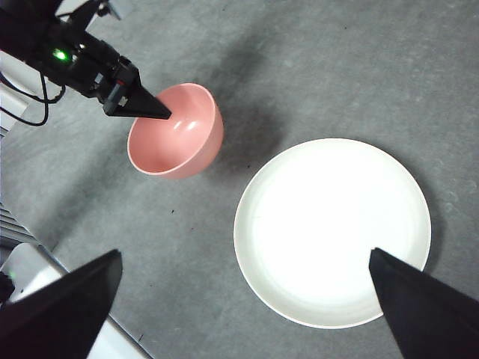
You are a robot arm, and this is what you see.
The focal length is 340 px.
Prompt: What distance lies between the plate at (x=334, y=229) and the tips of the gripper? Measure in millimeters.
Response: 262mm

Prompt: lateral offset of the bowl at (x=179, y=134) from the gripper fingers? Measure in millimeters.
Response: left: 91mm

Prompt: From this vantage point, how far off is the bowl at (x=179, y=134)? Measure in millimeters.
Response: 463mm

